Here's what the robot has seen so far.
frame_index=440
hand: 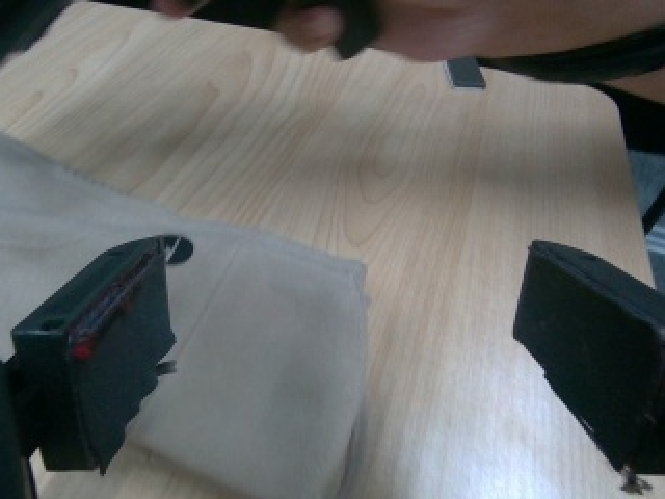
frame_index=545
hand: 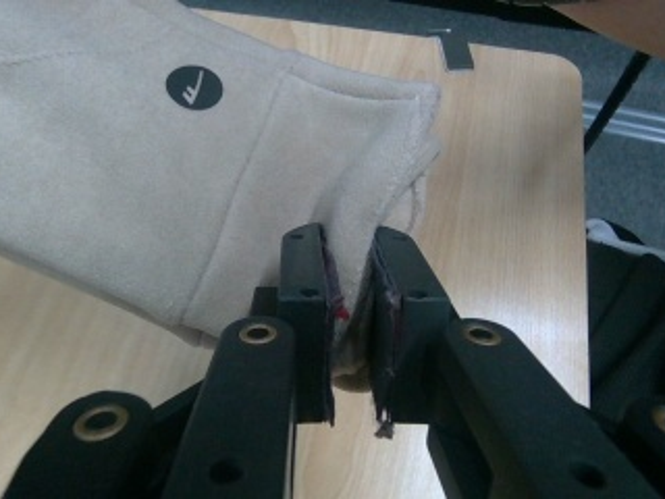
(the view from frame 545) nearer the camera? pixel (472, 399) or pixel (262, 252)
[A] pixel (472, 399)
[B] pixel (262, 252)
[A] pixel (472, 399)
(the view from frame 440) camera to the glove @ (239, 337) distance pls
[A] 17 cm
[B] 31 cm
[A] 17 cm
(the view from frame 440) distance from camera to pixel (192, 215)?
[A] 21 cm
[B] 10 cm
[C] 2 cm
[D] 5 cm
[A] 21 cm
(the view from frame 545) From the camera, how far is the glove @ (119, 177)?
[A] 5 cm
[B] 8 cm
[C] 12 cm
[C] 12 cm
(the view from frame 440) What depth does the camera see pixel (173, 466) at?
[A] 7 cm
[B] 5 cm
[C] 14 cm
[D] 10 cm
[C] 14 cm
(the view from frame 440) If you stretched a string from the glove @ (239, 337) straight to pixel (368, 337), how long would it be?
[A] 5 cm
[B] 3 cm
[A] 5 cm
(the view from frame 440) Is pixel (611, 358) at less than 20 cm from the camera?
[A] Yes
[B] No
[A] Yes
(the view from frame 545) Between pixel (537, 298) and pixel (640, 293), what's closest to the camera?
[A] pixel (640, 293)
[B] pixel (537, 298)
[B] pixel (537, 298)
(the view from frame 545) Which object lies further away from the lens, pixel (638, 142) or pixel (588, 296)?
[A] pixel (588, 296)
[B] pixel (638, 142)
[B] pixel (638, 142)
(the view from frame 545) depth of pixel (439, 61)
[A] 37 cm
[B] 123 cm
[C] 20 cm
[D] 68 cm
[A] 37 cm
